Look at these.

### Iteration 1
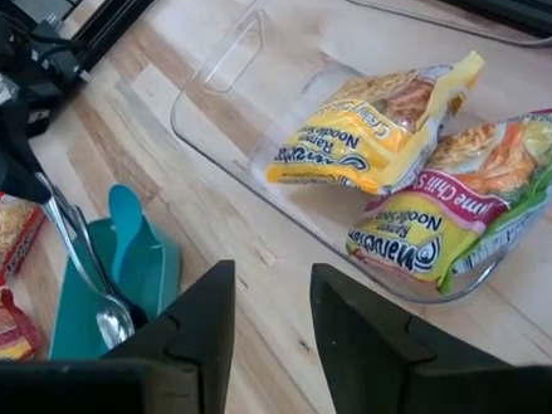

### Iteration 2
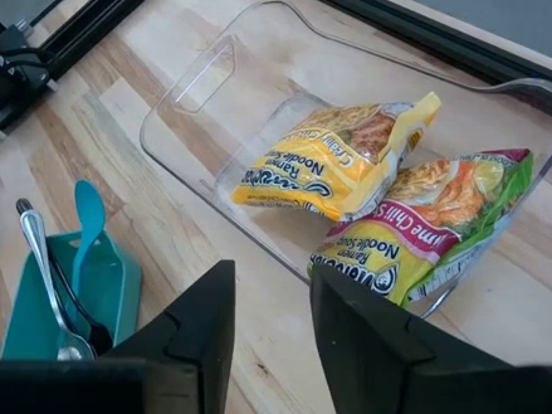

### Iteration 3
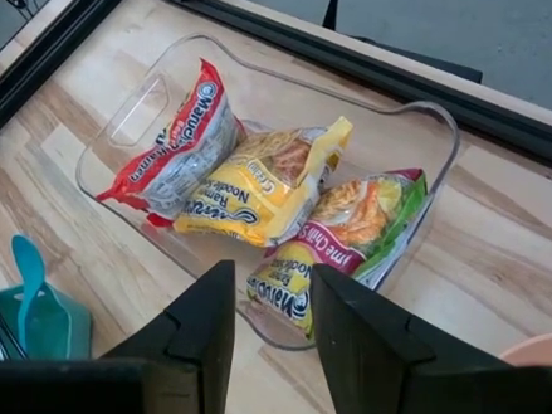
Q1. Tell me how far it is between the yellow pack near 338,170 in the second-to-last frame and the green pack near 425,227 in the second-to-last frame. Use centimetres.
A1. 7.0 centimetres.

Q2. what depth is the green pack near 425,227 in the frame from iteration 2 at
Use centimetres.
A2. 23.7 centimetres.

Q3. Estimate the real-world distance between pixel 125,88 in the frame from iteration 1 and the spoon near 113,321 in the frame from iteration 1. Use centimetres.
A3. 32.8 centimetres.

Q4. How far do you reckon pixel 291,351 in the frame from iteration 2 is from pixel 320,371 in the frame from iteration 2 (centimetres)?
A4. 2.6 centimetres.

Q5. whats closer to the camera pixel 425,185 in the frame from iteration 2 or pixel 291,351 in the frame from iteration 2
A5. Pixel 425,185 in the frame from iteration 2.

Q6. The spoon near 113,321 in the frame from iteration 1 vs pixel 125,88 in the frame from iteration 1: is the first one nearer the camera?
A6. Yep.

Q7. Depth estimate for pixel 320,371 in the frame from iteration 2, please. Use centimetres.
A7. 30.6 centimetres.

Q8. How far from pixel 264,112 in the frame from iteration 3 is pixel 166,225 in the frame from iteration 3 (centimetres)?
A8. 15.9 centimetres.

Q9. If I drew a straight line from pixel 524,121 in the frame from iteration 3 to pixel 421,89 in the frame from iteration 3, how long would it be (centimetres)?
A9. 8.3 centimetres.

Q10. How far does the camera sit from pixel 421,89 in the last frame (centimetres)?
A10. 36.8 centimetres.

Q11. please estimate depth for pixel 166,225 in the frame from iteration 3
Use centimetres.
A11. 36.7 centimetres.

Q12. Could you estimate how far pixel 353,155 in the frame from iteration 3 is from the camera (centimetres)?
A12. 37.5 centimetres.

